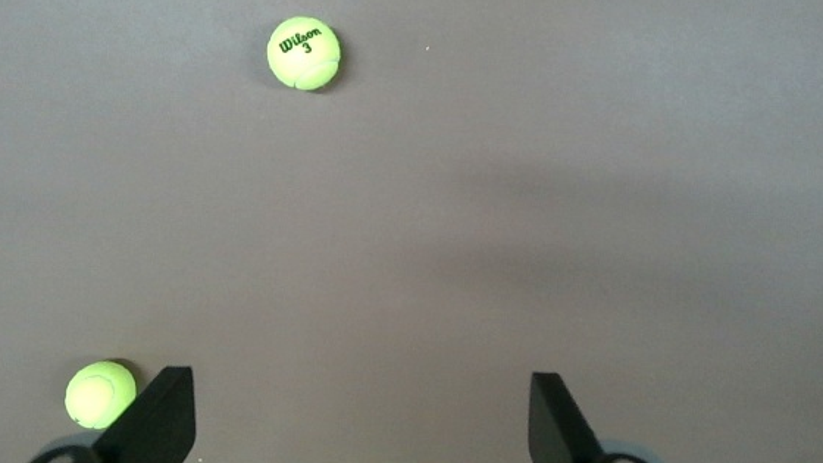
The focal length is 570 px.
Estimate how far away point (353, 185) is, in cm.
60.4
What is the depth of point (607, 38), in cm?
58.7
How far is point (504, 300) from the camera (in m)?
0.63
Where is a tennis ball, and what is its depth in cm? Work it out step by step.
Pixel: (303, 50)
Edge pixels: (278, 27), (330, 79)
Size in the image = sqrt((330 - 278)^2 + (79 - 27)^2) = 74 px
Physical size: about 6.7 cm
Distance from the camera = focal length * physical size / size in the image = 570 * 6.7 / 74 = 51.6 cm
